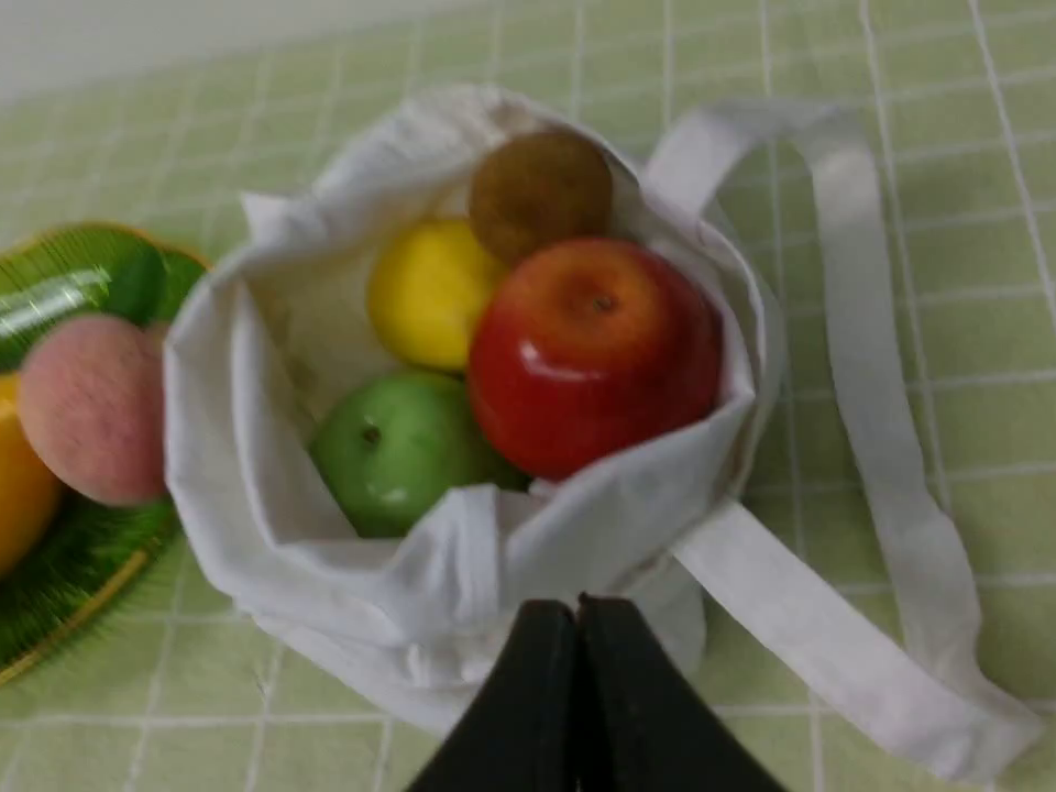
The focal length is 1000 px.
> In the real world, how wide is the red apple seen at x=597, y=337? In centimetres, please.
7.6 centimetres
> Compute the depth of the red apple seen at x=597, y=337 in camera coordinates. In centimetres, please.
27.9 centimetres
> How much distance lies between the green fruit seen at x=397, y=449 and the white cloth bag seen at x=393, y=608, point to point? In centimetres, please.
6.9 centimetres
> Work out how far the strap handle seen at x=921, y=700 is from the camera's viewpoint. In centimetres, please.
27.0 centimetres
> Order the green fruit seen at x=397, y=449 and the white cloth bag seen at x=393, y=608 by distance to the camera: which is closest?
The white cloth bag
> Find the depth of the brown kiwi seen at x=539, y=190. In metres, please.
0.324 metres
